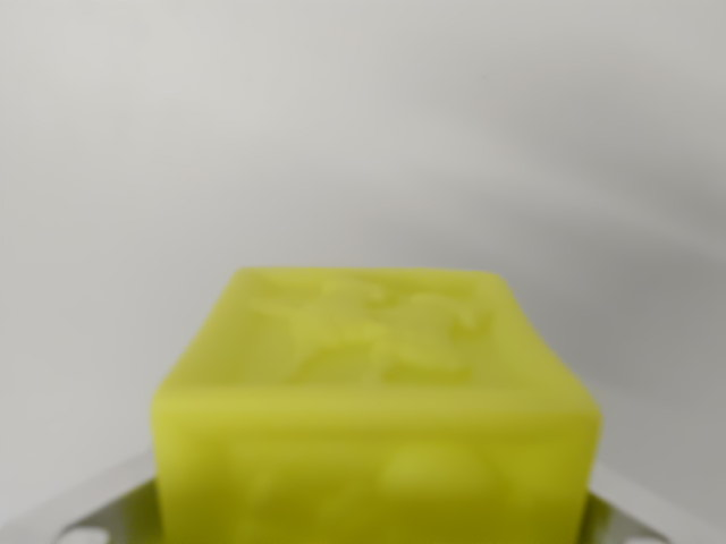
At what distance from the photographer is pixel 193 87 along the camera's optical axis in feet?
0.991

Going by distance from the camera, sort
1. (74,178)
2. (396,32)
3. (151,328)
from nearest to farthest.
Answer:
(396,32)
(74,178)
(151,328)

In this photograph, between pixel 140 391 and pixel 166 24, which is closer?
pixel 166 24

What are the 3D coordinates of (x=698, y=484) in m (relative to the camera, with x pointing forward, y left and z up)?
(0.349, -0.197, -0.127)

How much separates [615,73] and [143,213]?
260mm

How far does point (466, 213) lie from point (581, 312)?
87mm

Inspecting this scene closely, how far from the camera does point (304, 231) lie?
32.0 centimetres

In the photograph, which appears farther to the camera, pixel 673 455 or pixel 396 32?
pixel 673 455

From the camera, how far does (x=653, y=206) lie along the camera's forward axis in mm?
308

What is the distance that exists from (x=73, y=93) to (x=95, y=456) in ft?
0.712

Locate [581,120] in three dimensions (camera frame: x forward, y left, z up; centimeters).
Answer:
(30.0, -10.9, 8.0)

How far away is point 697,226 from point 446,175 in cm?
13.6

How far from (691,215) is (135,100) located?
30.0cm

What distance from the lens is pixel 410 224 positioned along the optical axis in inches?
12.50

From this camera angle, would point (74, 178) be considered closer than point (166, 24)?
No

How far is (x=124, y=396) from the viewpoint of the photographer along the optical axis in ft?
1.148

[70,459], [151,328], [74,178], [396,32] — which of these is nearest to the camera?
[396,32]

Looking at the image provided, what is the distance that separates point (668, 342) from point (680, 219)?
0.233 ft

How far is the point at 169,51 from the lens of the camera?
0.298 m

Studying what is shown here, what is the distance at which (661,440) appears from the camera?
34.2 cm

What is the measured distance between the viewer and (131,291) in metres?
0.332

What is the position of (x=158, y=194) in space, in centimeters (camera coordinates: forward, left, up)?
(31.7, 11.7, 4.4)

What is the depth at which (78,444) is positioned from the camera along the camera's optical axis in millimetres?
360
